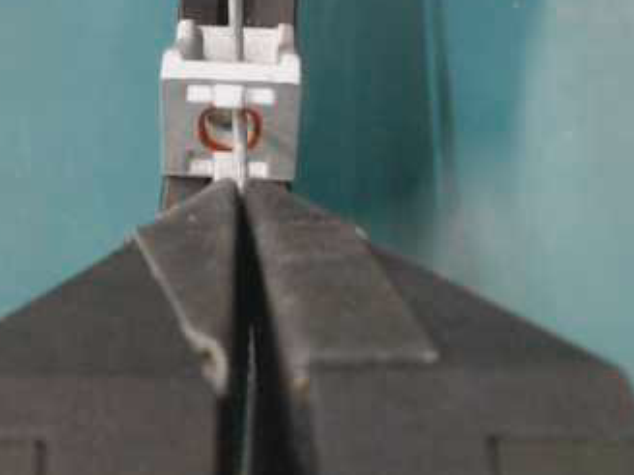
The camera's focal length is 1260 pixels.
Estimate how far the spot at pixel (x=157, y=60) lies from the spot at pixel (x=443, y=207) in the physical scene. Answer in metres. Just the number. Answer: 0.064
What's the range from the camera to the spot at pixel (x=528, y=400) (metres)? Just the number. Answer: 0.090
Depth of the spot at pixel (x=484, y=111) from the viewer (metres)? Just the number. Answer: 0.248
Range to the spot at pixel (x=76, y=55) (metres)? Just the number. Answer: 0.248
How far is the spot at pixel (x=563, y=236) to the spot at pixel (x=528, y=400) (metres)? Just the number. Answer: 0.149
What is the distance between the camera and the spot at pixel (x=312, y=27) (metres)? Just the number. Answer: 0.255
